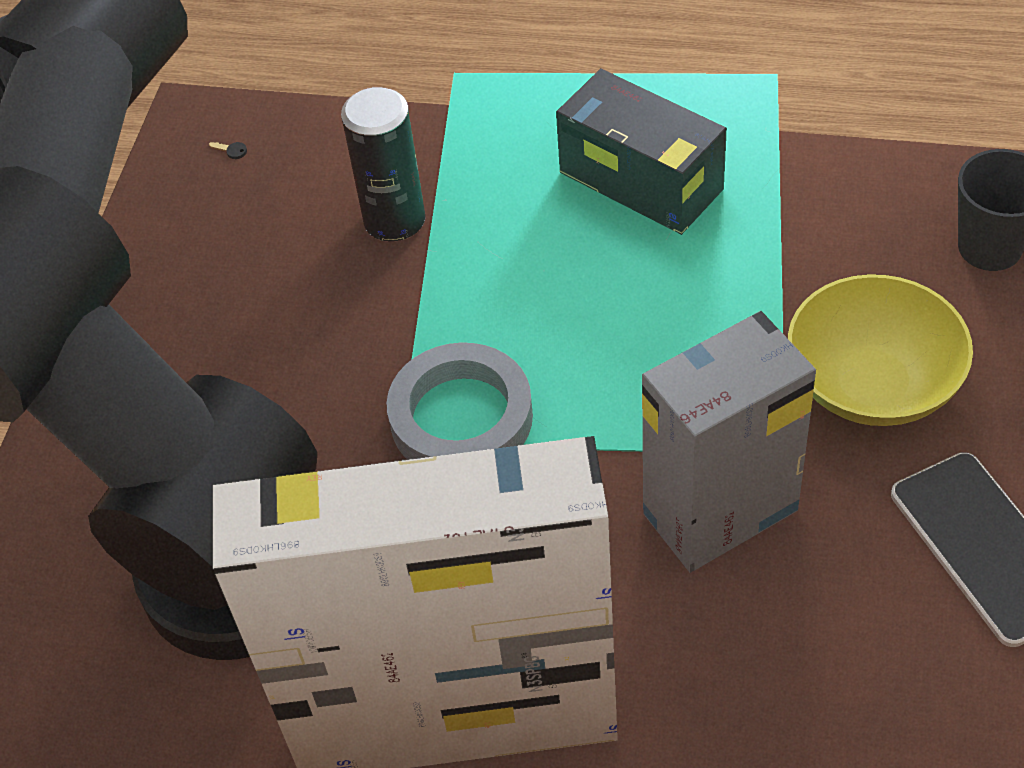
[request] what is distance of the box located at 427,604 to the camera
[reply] About 94 centimeters.
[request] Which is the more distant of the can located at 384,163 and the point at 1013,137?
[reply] The point at 1013,137.
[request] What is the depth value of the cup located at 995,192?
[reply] About 133 centimeters.
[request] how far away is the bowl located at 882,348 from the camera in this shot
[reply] About 128 centimeters.
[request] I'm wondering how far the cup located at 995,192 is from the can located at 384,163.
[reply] About 49 centimeters.
